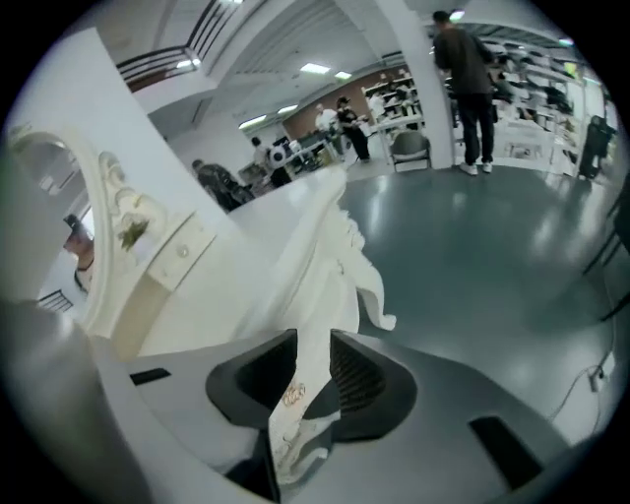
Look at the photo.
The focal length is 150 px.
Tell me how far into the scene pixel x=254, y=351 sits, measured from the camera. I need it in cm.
Around 7 centimetres.

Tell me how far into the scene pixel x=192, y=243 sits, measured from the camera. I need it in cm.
Around 27 centimetres.

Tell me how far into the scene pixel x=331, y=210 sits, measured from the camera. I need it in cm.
Around 23 centimetres.

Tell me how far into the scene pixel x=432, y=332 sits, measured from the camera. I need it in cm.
Around 47 centimetres.

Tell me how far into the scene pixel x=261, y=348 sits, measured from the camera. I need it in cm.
Around 7 centimetres.

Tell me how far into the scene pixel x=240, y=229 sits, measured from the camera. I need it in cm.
Around 26 centimetres.

